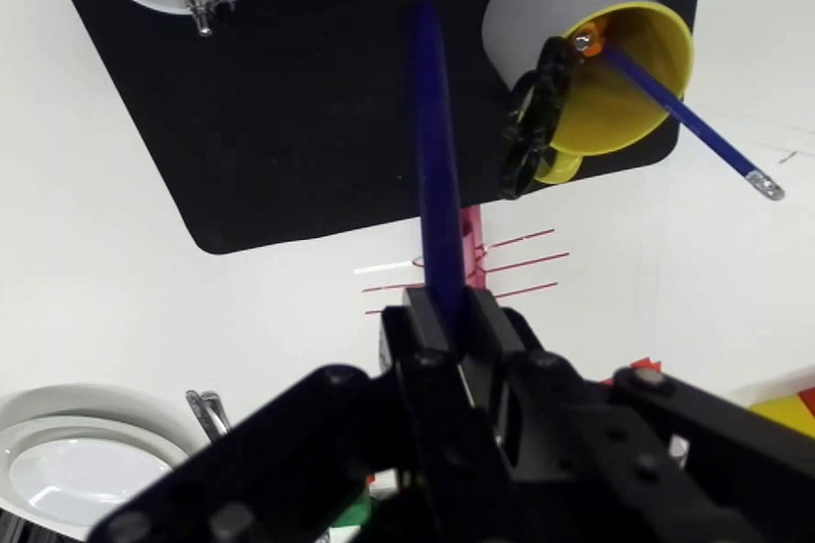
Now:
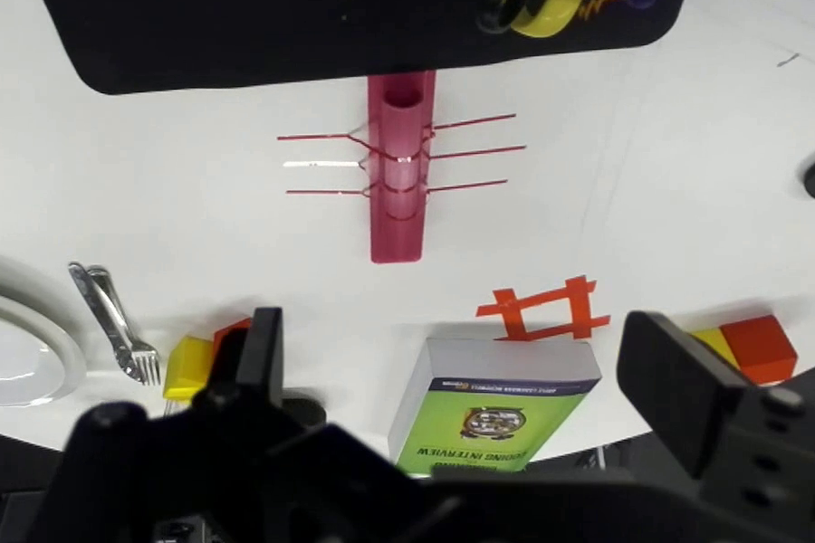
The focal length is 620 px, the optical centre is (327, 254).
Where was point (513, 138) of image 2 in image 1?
[556, 248]
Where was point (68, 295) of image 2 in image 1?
[185, 419]
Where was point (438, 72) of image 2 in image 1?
[482, 206]
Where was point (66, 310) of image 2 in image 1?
[183, 433]
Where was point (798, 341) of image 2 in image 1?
out of view
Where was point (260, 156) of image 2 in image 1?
[341, 287]
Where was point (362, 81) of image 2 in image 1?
[417, 220]
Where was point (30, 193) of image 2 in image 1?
[155, 337]
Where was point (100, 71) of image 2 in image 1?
[211, 239]
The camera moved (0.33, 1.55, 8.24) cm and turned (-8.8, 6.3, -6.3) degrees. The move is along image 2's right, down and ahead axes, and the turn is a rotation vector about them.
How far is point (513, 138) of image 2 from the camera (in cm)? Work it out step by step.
In image 1: (556, 248)
Lens distortion: small
With the camera's turn undone = (556, 248) rotated by (8.8, -6.3, 6.3) degrees = (488, 175)
Shift in y = 175 - 138 = 37 px
Pixels from centre = 175 - 254 = -79 px
Depth = (focal length · move down - pixels from centre · move ahead) / shift = (620 · 1.55 - (-79) · 8.24) / 37 = (961 - (-650.96)) / 37 = 1611.96 / 37 = 43.6 cm
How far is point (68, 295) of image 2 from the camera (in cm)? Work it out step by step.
In image 1: (185, 419)
Lens distortion: small
With the camera's turn undone = (185, 419) rotated by (8.8, -6.3, 6.3) degrees = (104, 304)
Shift in x = 104 - 68 = 36 px
Pixels from centre = 104 - 327 = -223 px
Depth = (focal length · move right - pixels from centre · move ahead) / shift = (620 · 0.33 - (-223) · 8.24) / 36 = (204.6 - (-1837.52)) / 36 = 2042.12 / 36 = 56.7 cm
